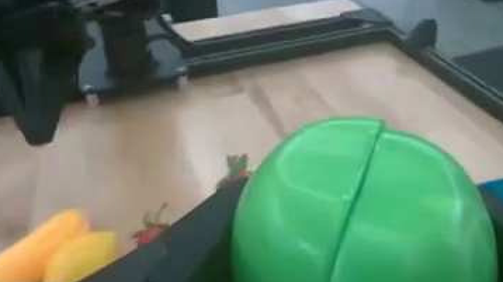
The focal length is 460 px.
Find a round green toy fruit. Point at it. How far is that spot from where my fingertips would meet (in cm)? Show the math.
Where the fingertips would meet: pixel (349, 210), depth ≈ 10.9 cm
Round green toy fruit: pixel (364, 256), depth ≈ 6.8 cm
Forward = object depth − fingertip depth = 6.8 − 10.9 = -4.1 cm
Right of the fingertips ≈ -0.2 cm
Down from the fingertips ≈ 0.0 cm
Total distance = √(forward² + right² + down²) = √((-4.1)² + (-0.2)² + 0.0²) = 4.1 cm
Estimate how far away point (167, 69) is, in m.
0.56
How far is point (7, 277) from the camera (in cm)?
31.3
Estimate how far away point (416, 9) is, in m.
3.19
